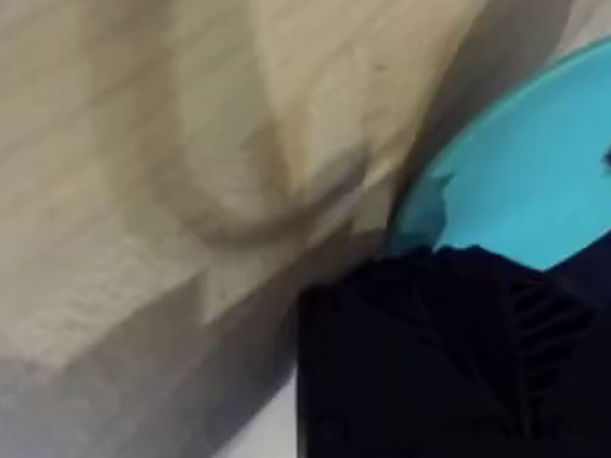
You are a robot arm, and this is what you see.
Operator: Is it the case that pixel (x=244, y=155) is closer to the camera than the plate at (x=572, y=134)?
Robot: Yep.
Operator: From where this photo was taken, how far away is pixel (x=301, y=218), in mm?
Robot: About 135 mm.
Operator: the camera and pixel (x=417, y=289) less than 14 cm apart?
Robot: Nope.
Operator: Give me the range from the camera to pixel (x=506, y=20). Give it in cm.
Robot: About 19.3 cm.
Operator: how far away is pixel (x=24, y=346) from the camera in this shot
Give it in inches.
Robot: About 3.2 in.
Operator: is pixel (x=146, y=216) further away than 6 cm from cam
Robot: Yep.
